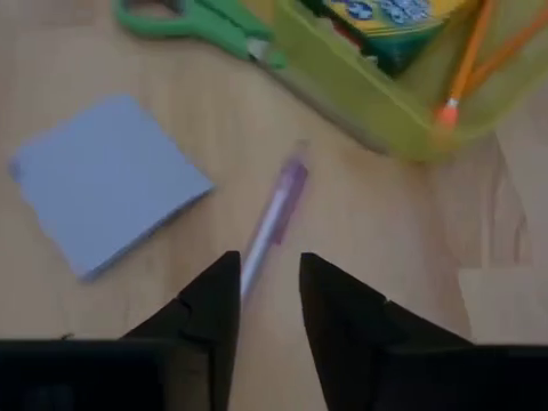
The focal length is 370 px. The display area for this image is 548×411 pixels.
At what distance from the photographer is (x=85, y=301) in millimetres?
158

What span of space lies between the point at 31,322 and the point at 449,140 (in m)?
0.216

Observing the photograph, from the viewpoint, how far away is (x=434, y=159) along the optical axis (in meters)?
0.207

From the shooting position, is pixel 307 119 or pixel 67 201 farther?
pixel 307 119

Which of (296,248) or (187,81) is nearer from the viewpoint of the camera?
(296,248)

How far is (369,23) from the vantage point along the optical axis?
0.203 metres

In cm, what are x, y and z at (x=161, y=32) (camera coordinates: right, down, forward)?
(-6.7, -10.2, 21.4)

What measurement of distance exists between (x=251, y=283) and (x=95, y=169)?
0.309ft

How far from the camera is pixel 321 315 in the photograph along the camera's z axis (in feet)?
0.281

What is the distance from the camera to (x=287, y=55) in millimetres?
219

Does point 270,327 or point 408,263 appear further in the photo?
point 408,263

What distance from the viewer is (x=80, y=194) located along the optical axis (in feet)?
0.553

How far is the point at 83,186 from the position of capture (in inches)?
6.71

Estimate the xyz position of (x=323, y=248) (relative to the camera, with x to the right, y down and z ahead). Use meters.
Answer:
(0.024, 0.021, 0.183)

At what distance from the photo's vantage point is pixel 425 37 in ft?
0.678

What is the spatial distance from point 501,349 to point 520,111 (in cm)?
23.9

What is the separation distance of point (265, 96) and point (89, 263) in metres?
0.128

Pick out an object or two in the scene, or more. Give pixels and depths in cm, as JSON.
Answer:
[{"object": "purple pencil", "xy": [274, 223], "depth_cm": 18.1}]
